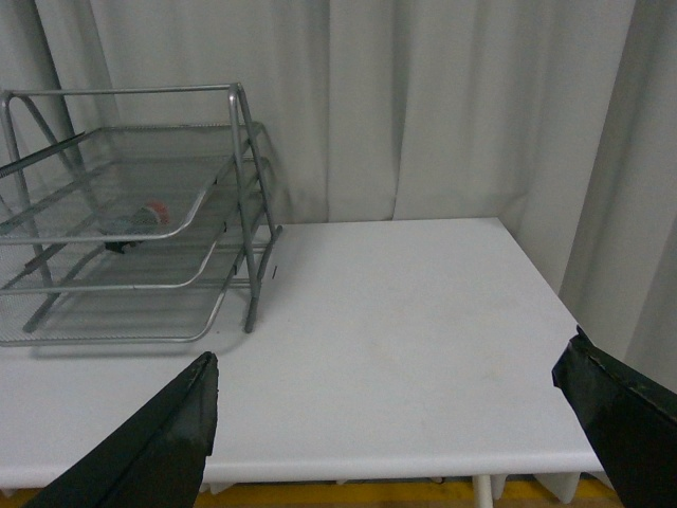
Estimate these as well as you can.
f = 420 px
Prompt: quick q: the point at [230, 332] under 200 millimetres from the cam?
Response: no

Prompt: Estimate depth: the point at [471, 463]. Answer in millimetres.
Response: 358 millimetres

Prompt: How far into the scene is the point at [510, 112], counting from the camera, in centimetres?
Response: 65.6 centimetres

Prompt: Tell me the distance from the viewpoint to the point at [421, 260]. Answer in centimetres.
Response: 64.3 centimetres

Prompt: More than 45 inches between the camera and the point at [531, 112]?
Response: no

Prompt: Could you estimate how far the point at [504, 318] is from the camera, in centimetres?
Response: 52.3 centimetres

